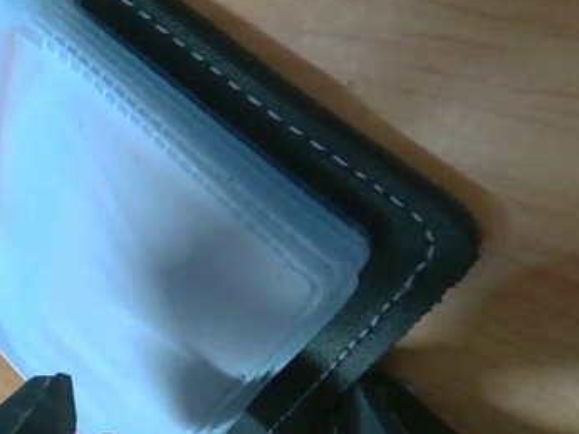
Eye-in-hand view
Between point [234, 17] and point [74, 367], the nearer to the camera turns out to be point [234, 17].
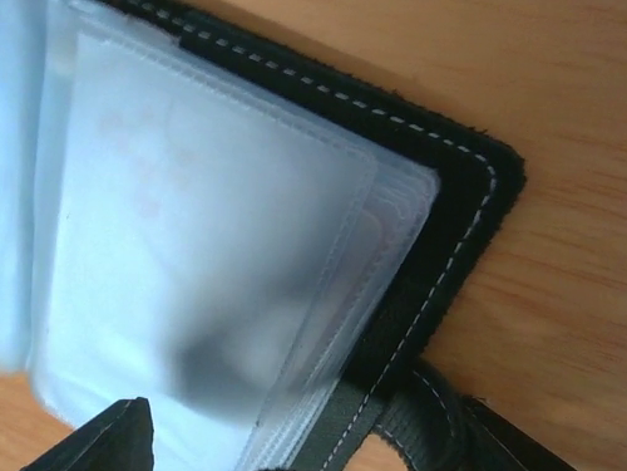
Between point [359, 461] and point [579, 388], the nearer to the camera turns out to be point [579, 388].
